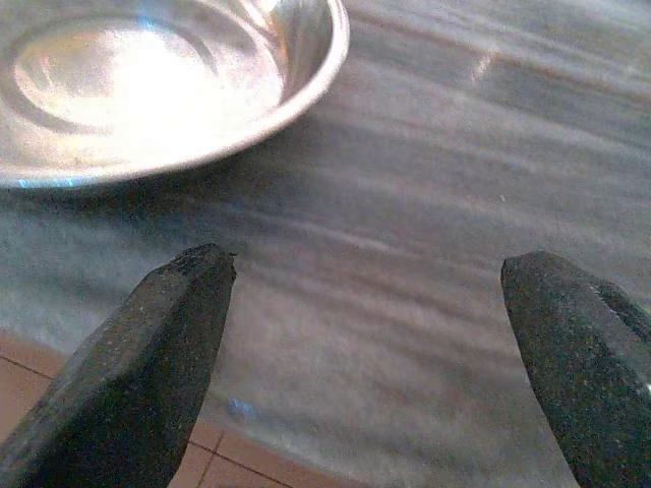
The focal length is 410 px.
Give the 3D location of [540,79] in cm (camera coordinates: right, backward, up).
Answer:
(10.1, -19.0, 7.4)

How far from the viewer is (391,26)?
19.0 cm

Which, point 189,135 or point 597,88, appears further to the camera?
point 597,88

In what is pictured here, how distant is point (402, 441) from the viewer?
93mm

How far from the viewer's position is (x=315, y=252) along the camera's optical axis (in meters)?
0.116

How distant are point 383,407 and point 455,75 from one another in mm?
144

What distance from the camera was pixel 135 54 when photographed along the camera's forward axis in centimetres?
14.1

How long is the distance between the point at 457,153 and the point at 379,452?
10.6 centimetres

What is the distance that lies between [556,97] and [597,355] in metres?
0.159

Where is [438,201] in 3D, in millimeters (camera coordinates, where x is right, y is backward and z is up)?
(38, -136, 12)

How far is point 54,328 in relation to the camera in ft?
0.305

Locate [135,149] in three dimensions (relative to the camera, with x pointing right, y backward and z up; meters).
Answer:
(-0.054, -0.118, 0.025)

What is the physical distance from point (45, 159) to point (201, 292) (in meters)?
0.069

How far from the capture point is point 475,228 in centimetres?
13.2

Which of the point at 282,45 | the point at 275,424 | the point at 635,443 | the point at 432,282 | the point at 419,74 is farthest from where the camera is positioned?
the point at 419,74

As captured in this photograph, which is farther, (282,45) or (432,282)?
(282,45)

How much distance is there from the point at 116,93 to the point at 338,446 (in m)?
0.123

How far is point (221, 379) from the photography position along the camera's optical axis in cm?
9.3

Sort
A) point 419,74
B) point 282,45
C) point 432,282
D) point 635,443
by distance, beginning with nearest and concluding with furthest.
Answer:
point 635,443
point 432,282
point 282,45
point 419,74

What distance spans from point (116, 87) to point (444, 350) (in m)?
0.128

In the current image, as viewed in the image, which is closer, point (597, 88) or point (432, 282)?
point (432, 282)

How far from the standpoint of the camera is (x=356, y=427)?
93mm

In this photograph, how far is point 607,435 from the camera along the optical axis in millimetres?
61
